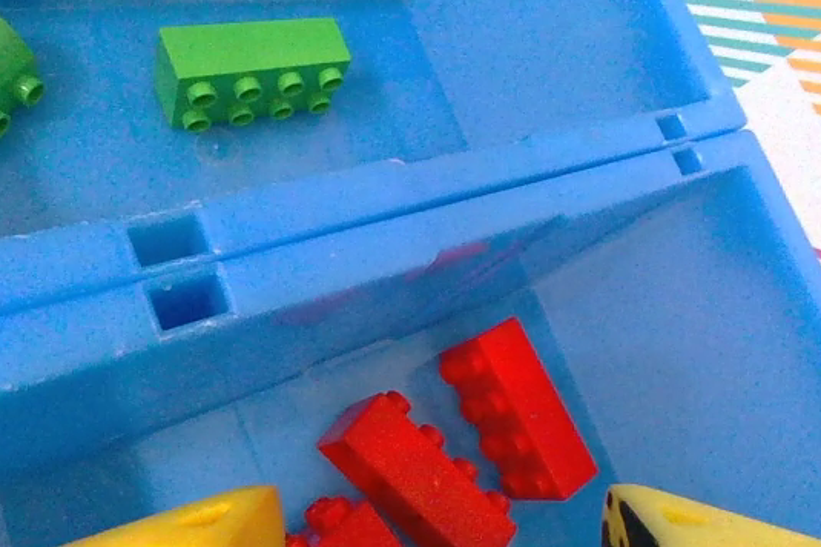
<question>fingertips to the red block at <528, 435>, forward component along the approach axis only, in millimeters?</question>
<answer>about 96 mm</answer>
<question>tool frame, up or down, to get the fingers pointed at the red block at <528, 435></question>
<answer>down</answer>
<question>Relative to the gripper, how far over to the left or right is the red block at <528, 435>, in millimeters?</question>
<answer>30 mm to the right</answer>
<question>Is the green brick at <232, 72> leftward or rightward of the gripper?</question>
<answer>left</answer>
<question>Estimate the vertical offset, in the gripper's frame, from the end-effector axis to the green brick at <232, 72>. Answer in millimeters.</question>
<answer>50 mm up</answer>
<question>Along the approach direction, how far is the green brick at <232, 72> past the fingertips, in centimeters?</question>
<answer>about 14.0 cm</answer>
